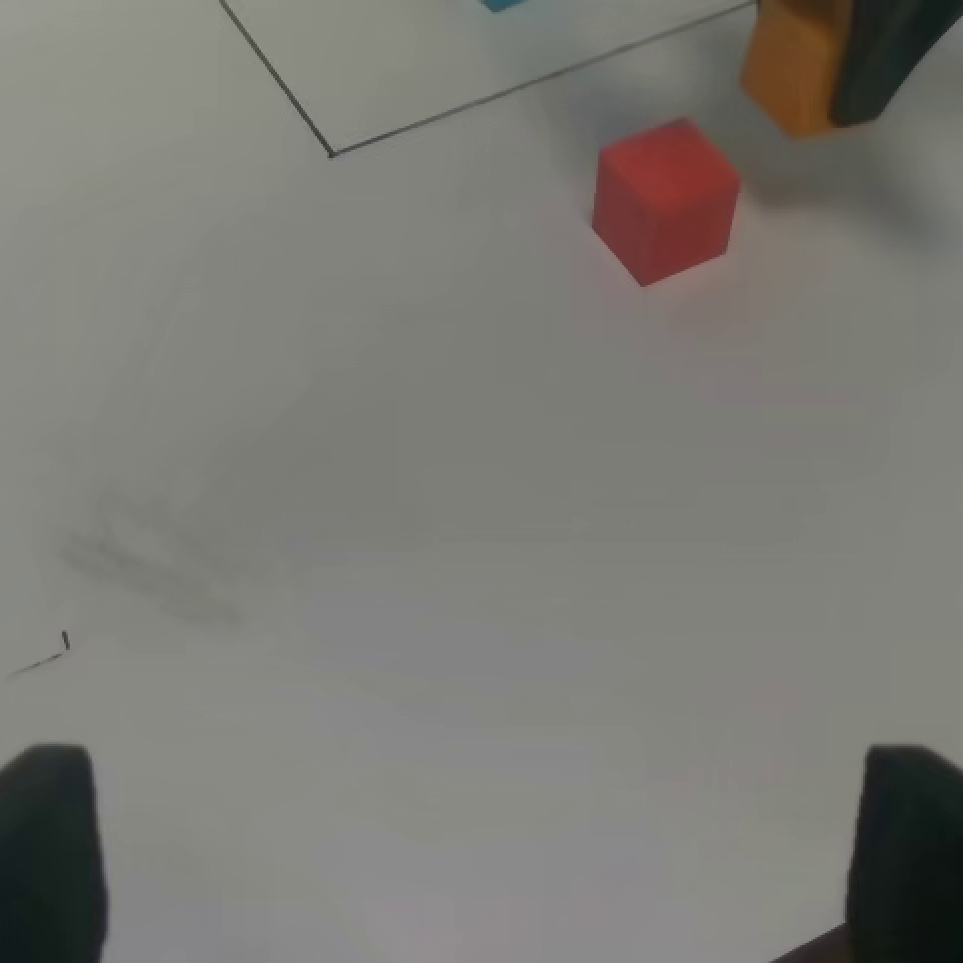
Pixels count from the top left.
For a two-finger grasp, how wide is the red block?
About 2.3 inches.
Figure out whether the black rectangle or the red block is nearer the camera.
The red block is in front.
